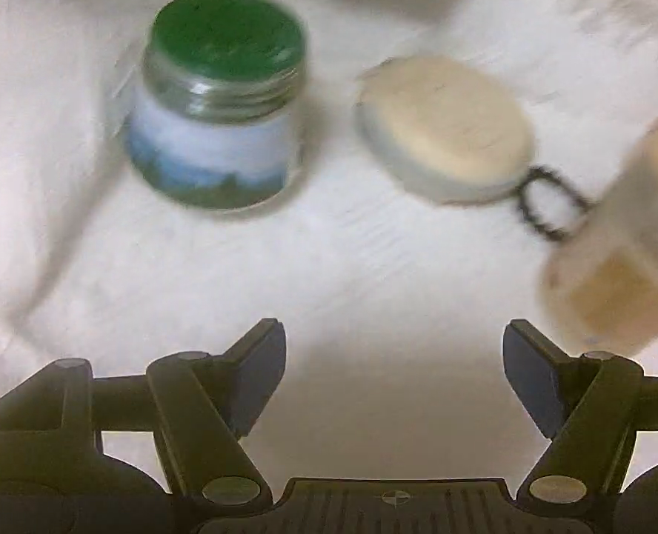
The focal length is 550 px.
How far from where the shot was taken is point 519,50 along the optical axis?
33.7cm

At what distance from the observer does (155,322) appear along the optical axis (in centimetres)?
21.9

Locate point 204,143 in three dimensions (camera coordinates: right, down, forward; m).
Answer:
(-0.050, -0.048, 0.211)

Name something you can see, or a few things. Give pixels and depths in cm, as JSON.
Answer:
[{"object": "green-lidded jar", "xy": [218, 100], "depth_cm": 20.0}]

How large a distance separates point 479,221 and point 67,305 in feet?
0.69

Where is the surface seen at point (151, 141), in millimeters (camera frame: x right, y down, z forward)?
(-75, -50, 218)

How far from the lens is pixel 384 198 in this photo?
0.28 meters

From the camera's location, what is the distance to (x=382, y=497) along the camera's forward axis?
0.06 m

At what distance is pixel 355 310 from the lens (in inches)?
9.67

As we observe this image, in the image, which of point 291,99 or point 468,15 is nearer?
point 291,99

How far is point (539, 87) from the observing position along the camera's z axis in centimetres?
34.6

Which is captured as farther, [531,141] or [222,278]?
[531,141]

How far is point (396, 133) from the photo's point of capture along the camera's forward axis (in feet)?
0.88

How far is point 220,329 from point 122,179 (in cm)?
8.8

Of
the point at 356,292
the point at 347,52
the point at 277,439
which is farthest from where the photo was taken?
the point at 347,52

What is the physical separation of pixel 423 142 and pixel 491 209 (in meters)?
0.06

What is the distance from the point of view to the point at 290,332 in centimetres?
23.2

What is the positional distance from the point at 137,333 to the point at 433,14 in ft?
0.89
